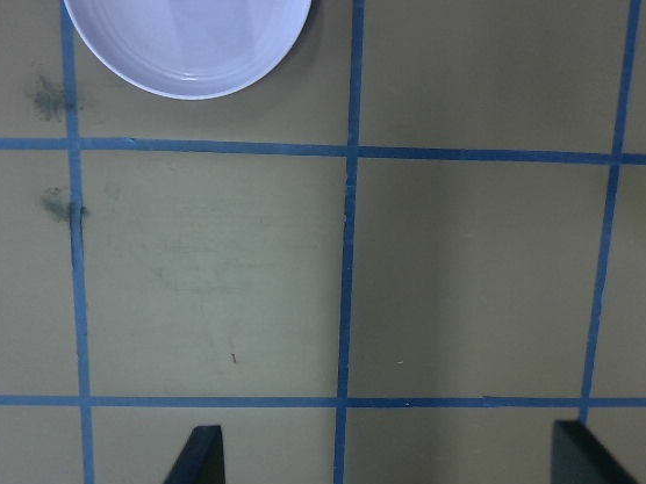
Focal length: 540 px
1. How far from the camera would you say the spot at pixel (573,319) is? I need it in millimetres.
507 millimetres
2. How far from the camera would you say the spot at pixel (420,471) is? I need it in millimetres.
534 millimetres
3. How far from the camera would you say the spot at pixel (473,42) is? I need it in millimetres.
460 millimetres
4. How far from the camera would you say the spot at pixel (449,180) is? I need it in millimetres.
481 millimetres
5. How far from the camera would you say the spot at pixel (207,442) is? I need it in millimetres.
134 millimetres
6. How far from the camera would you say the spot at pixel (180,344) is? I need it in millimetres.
506 millimetres
